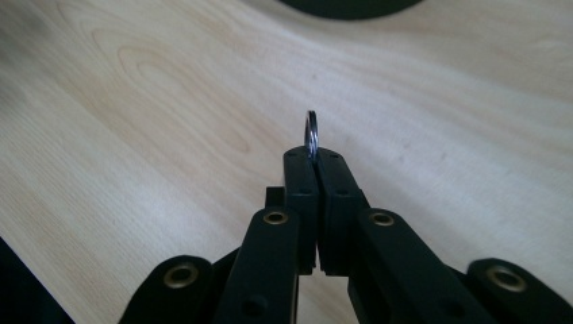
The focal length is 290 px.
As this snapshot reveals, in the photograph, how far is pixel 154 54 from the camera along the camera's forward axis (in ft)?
0.660

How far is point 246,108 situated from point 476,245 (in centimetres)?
14.5

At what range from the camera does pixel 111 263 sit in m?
0.166

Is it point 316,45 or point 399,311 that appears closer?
point 399,311

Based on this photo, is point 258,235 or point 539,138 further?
point 539,138

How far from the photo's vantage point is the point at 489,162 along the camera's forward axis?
0.155 metres

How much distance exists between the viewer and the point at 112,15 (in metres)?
0.216

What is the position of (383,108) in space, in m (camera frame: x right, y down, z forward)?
(0.056, -0.031, 0.170)

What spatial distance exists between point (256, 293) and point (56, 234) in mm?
183

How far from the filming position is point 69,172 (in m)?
0.185

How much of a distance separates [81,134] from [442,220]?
0.735 feet

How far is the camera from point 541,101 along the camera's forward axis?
0.525ft

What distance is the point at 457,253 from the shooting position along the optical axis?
0.477ft

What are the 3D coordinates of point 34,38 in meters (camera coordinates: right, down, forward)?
(-0.189, -0.093, 0.220)

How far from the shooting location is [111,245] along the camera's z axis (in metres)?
0.169

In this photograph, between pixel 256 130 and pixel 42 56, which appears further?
pixel 42 56

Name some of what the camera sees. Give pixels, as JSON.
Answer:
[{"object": "key ring", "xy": [311, 132]}]
